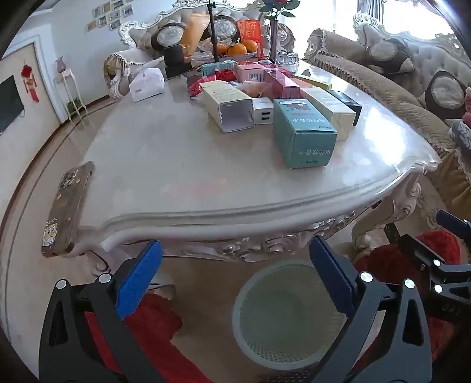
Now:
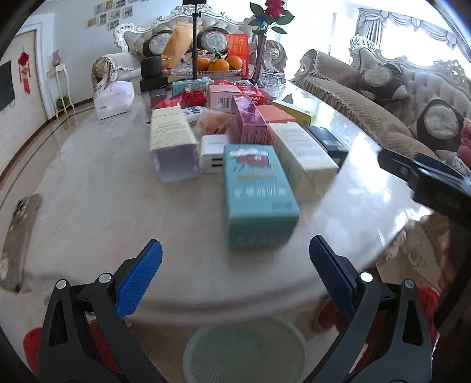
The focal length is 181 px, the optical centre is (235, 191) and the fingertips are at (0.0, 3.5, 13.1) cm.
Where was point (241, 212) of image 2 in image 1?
[300, 129]
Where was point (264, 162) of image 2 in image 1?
[305, 107]
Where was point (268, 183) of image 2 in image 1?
[312, 116]
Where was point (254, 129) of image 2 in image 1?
[291, 90]
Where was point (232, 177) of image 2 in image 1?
[288, 113]
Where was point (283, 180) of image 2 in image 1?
[321, 116]
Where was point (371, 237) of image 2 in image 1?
[390, 167]
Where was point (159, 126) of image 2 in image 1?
[214, 91]
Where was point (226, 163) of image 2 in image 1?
[280, 108]
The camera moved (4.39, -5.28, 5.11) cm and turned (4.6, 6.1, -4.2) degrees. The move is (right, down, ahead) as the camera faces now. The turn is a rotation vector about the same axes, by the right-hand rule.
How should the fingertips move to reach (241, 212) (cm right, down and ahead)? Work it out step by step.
Same point in image 1: (300, 129)
Lens distortion: too large to triangulate
Depth ~ 11.1 cm
Right of the camera = (x - centre x) * depth / focal length = (241 - 235) * 11.1 / 181 = 0.4 cm
Down from the camera = (y - centre y) * depth / focal length = (212 - 191) * 11.1 / 181 = 1.3 cm
From the fingertips = (right, down, depth) - fingertips = (0.4, 1.3, 11.1) - (0.0, 3.5, 13.1) = (0.4, -2.2, -2.0) cm
Between the fingers? no
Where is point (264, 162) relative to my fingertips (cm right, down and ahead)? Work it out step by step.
Same point in image 1: (305, 107)
Lens distortion: too large to triangulate
Depth ~ 14.7 cm
Right of the camera = (x - centre x) * depth / focal length = (264 - 235) * 14.7 / 181 = 2.4 cm
Down from the camera = (y - centre y) * depth / focal length = (162 - 191) * 14.7 / 181 = -2.4 cm
From the fingertips = (right, down, depth) - fingertips = (2.4, -2.4, 14.7) - (0.0, 3.5, 13.1) = (2.4, -5.9, 1.6) cm
Between the fingers? no
